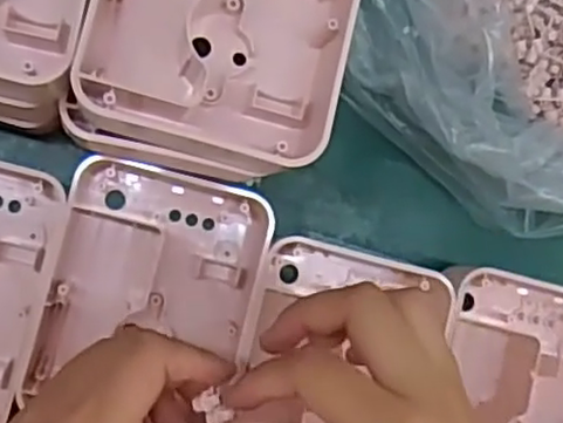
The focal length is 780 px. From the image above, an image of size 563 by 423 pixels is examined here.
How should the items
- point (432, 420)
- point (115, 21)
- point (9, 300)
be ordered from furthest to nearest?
point (9, 300) > point (115, 21) > point (432, 420)

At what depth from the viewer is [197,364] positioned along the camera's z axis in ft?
0.92

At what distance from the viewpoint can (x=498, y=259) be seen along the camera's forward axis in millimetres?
436

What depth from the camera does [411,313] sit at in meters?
0.28

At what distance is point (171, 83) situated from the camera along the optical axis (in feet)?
1.04

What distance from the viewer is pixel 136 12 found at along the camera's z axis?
1.039 ft

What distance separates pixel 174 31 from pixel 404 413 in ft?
0.58

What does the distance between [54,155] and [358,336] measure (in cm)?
21.8

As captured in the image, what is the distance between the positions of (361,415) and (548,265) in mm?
224

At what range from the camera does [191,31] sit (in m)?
0.32

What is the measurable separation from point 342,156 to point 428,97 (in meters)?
0.07

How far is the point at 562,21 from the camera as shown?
0.43 meters

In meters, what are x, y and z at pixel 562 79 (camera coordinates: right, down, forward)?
(0.155, -0.073, 0.433)

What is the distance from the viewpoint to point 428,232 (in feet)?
1.43

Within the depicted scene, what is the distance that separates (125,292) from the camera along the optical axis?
1.371ft

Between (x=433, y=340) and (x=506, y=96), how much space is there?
0.621 ft

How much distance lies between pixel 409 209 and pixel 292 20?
0.15m

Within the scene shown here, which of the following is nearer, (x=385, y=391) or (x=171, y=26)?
(x=385, y=391)

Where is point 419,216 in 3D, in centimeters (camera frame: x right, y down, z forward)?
(7.6, 0.2, 43.4)

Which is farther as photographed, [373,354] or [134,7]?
[134,7]

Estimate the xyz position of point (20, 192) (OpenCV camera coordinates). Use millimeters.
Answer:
(-134, -10, 395)

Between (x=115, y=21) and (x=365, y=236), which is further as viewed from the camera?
(x=365, y=236)

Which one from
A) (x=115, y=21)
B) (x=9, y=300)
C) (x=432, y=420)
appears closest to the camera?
(x=432, y=420)
